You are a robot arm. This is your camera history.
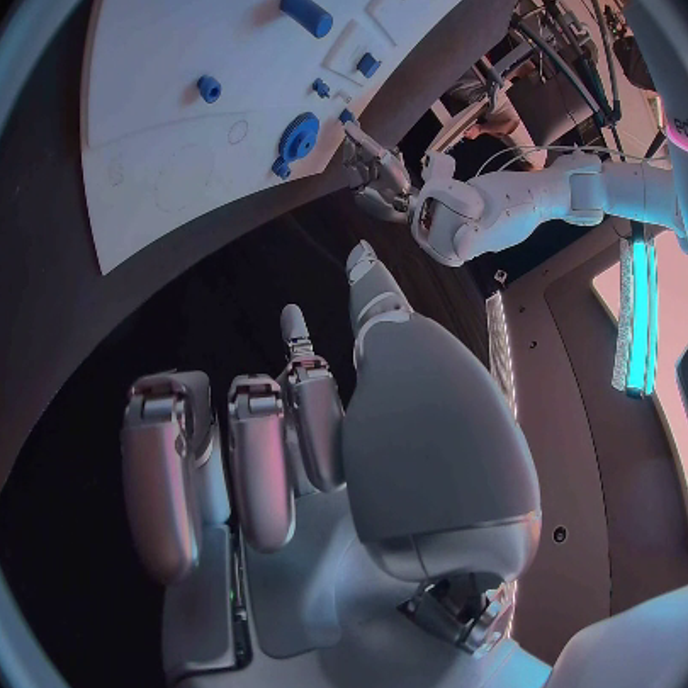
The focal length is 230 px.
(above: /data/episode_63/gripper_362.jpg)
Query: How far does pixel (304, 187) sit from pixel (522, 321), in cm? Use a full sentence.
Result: Between pixel (522, 321) and pixel (304, 187), the distance is 218 cm.
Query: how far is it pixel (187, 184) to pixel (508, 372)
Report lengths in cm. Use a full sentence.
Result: Pixel (187, 184) and pixel (508, 372) sit about 204 cm from each other.
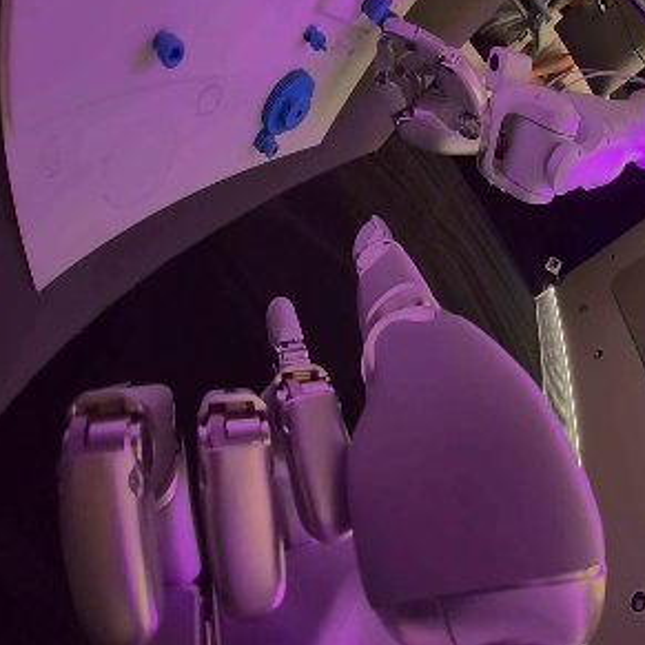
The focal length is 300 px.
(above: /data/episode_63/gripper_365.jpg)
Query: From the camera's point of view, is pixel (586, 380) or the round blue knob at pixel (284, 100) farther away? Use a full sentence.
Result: Comparing how far the round blue knob at pixel (284, 100) and pixel (586, 380) are from the camera, the farther is pixel (586, 380).
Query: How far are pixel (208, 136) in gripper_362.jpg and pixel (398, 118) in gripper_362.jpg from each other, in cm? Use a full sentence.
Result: Pixel (398, 118) in gripper_362.jpg lies at a distance from pixel (208, 136) in gripper_362.jpg of about 49 cm.
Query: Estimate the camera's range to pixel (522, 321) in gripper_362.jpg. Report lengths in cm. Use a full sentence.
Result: Pixel (522, 321) in gripper_362.jpg has a depth from the camera of 174 cm.
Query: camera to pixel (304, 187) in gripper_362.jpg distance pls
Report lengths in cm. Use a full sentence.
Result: The estimated depth of pixel (304, 187) in gripper_362.jpg from the camera is 42 cm.
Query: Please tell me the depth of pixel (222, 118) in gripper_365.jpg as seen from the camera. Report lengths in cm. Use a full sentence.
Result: From the look of it, pixel (222, 118) in gripper_365.jpg is 23 cm from the camera.
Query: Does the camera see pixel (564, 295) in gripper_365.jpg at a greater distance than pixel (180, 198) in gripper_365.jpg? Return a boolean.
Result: True
